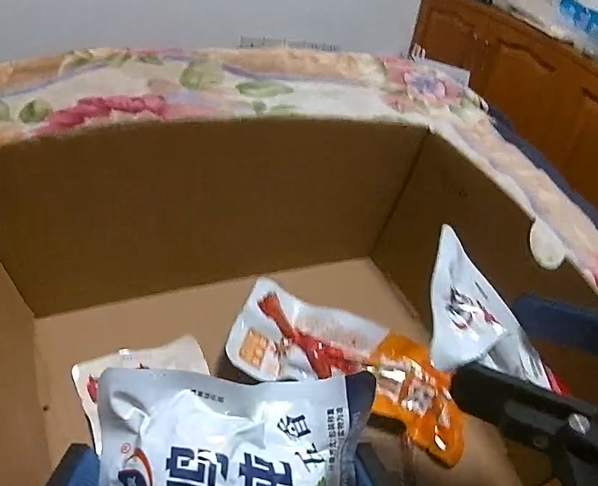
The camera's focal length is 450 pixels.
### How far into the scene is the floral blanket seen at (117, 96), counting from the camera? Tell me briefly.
Measured from the camera, the floral blanket seen at (117, 96) is 23.7 inches away.

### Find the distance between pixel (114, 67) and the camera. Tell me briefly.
Looking through the camera, pixel (114, 67) is about 25.8 inches away.

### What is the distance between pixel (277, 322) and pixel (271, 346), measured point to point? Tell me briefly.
The straight-line distance between pixel (277, 322) and pixel (271, 346) is 0.7 inches.

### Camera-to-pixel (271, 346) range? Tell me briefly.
The distance from the camera to pixel (271, 346) is 10.3 inches.

